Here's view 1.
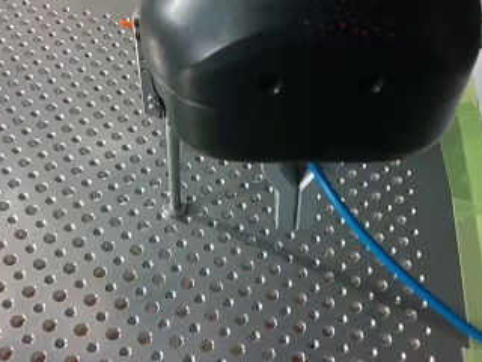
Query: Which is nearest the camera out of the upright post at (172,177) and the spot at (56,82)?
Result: upright post at (172,177)
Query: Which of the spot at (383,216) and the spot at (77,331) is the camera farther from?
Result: spot at (383,216)
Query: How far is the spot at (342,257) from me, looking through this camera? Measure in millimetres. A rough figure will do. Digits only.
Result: 343
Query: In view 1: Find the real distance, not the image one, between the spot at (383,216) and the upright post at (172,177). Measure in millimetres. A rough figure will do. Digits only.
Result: 173
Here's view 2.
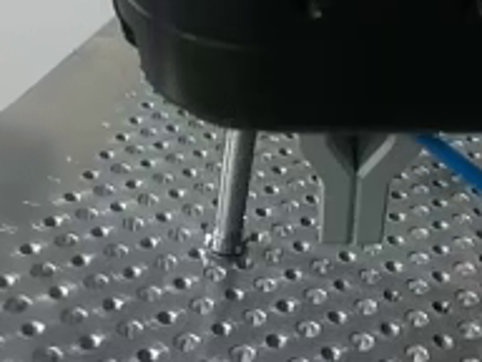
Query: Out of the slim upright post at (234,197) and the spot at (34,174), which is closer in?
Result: slim upright post at (234,197)
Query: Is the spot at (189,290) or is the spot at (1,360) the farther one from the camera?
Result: spot at (189,290)
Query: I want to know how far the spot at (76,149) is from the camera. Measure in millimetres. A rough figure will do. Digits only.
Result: 368
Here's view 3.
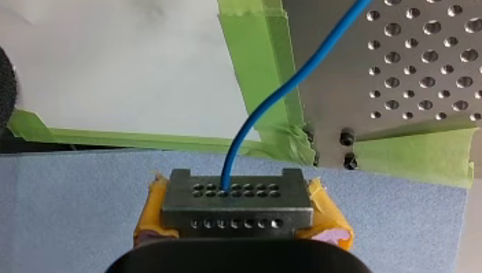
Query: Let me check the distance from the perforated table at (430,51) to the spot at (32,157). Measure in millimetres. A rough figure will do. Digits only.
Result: 416
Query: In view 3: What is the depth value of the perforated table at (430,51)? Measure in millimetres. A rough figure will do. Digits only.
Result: 246
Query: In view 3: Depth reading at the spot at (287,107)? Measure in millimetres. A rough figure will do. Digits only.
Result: 313
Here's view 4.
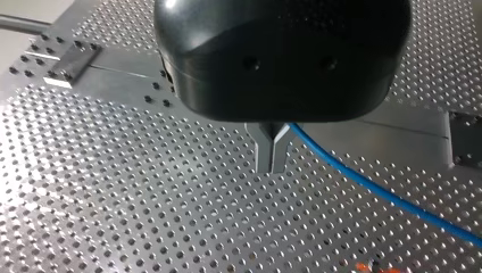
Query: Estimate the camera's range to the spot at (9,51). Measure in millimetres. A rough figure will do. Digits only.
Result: 666
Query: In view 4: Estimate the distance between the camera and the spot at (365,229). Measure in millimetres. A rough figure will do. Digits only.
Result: 415
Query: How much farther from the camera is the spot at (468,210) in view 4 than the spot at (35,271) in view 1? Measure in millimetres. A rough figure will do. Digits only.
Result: 116
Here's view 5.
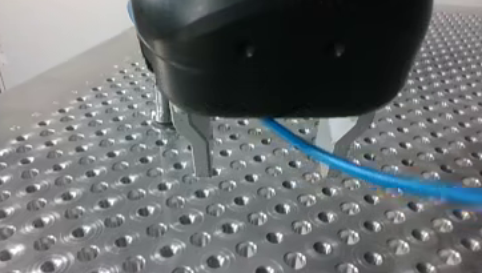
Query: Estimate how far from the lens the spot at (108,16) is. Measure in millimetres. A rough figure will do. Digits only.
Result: 1286
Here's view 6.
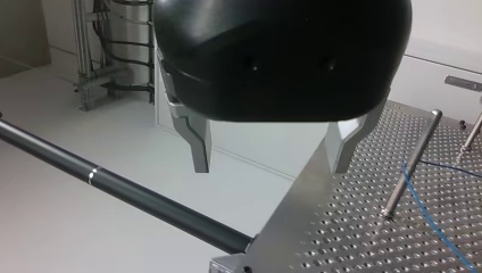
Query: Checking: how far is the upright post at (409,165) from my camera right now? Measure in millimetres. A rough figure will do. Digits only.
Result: 428
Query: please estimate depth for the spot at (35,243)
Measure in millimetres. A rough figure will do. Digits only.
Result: 1190
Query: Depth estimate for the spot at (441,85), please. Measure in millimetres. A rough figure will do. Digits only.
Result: 1212
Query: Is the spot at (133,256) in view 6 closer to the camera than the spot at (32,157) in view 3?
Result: no
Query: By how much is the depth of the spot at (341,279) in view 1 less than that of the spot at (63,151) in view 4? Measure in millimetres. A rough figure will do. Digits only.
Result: 146
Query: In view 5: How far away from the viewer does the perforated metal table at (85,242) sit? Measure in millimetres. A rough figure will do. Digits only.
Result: 167
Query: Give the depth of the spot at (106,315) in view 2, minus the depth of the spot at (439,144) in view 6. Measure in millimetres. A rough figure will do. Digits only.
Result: -419
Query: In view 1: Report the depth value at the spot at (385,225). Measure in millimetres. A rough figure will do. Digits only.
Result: 363
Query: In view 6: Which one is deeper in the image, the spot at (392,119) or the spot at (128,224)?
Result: spot at (128,224)
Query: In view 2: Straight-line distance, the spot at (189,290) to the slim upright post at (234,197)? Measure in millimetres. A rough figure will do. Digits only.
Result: 40
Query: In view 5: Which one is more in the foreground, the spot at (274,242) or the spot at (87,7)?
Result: spot at (274,242)
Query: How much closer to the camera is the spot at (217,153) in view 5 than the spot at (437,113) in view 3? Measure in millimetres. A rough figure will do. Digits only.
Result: 48
